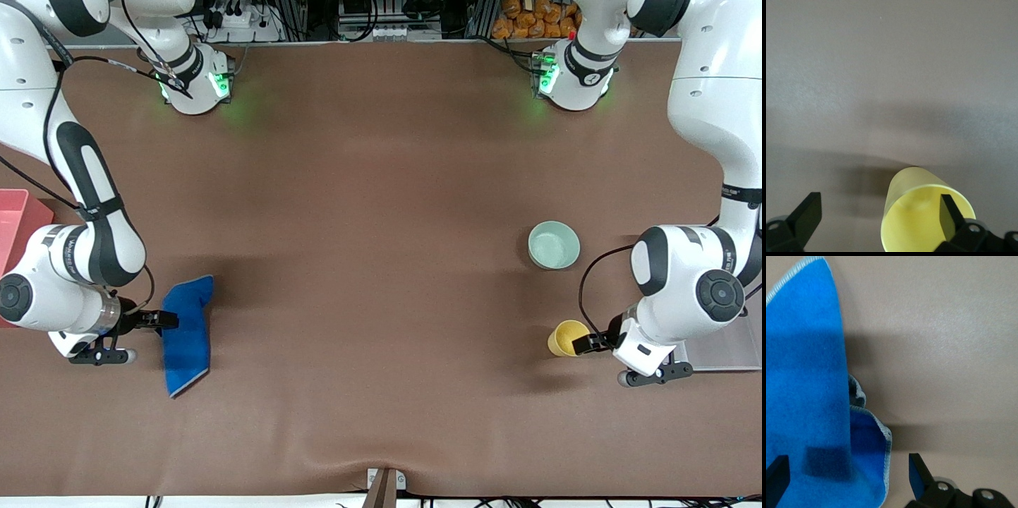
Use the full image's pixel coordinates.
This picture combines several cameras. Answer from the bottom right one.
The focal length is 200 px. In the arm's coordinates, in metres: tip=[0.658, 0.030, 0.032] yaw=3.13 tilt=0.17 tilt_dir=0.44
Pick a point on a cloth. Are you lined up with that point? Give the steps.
Cloth: at (799, 398)
Where the gripper would land: (850, 454)
Gap right in the image ≈ -0.045 m
Gap up in the image ≈ 0.045 m
Image right, in the arm's axes = (cos(yaw), sin(yaw)) = (cos(3.13), sin(3.13)) = (-1.000, 0.012)
Image up, in the arm's axes = (-sin(yaw), cos(yaw)) = (-0.012, -1.000)
Move = gap right * image right + gap up * image up = -0.045 * (-1.000, 0.012) + 0.045 * (-0.012, -1.000) = (0.044, -0.046) m
Target = tip + move = (0.658, 0.030) + (0.044, -0.046) = (0.702, -0.016) m
Length of the move = sqrt(0.044^2 + (-0.046)^2) = 0.064 m
Lined up (within 0.02 m)? 0.064 >= 0.02, so no
